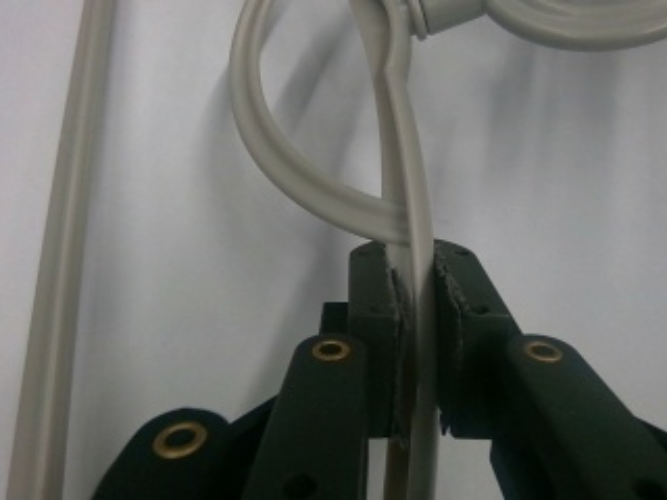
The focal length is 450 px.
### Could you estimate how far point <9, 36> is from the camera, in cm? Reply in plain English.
Point <9, 36> has a depth from the camera of 18.5 cm.

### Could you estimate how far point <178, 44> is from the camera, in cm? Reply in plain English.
Point <178, 44> has a depth from the camera of 18.4 cm.

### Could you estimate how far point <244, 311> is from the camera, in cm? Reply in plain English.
Point <244, 311> has a depth from the camera of 13.4 cm.

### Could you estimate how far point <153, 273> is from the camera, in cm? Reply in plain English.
Point <153, 273> has a depth from the camera of 13.9 cm.

